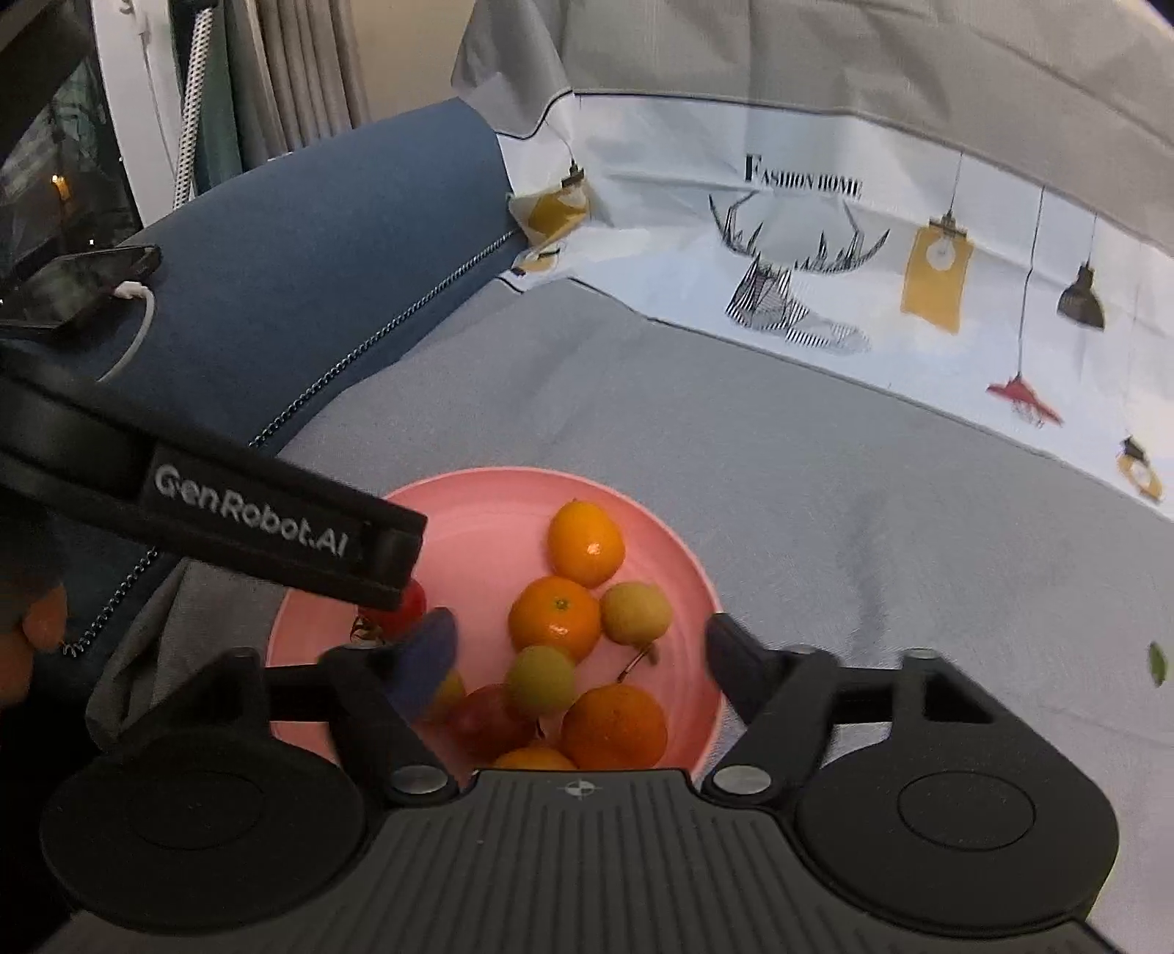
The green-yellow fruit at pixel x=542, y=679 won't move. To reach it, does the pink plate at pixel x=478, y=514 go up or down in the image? down
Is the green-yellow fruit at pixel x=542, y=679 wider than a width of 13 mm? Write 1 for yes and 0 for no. 1
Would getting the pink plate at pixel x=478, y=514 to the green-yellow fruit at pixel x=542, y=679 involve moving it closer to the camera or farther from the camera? closer
